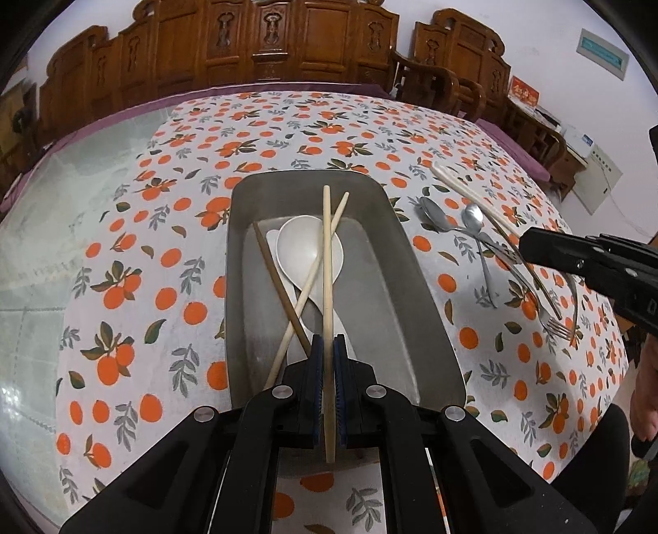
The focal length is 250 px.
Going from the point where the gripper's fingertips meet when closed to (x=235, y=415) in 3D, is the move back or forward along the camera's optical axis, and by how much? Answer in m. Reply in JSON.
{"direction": "back", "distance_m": 0.057}

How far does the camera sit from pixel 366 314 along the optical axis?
0.192 metres

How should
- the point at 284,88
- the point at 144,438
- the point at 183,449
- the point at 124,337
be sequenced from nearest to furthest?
the point at 183,449
the point at 144,438
the point at 124,337
the point at 284,88

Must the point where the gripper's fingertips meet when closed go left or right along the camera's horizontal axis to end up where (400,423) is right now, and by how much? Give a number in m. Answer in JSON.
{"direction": "right", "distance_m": 0.021}

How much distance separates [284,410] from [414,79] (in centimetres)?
112.8

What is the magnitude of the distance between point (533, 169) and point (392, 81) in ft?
2.547

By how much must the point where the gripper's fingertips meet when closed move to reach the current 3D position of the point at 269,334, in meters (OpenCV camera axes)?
(-0.041, 0.004, 0.042)

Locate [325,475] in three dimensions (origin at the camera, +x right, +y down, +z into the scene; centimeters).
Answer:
(-0.2, 12.6, 12.6)

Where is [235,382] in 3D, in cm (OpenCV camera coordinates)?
(-4.9, 5.4, 11.9)

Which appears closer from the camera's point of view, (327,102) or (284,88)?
(327,102)

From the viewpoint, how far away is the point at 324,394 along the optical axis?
122mm

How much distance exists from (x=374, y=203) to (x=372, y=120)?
316 millimetres

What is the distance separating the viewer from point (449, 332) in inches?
7.63

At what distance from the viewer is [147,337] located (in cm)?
15.6

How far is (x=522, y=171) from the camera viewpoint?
46.1 centimetres

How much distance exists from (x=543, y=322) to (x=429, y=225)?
0.184 metres

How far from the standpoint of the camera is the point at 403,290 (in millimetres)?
183

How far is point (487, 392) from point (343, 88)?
1163 millimetres

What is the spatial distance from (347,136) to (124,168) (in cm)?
36.1

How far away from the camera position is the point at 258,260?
0.204 m

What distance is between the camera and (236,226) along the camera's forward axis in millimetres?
180

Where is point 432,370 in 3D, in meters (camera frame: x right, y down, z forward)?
(0.068, 0.059, 0.147)

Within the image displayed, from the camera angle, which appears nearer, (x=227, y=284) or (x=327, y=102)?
(x=227, y=284)

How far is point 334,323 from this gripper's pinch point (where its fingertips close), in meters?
0.052

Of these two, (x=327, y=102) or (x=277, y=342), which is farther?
(x=327, y=102)

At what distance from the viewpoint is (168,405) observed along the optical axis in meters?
0.134

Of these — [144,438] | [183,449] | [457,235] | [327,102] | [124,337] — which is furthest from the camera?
[327,102]
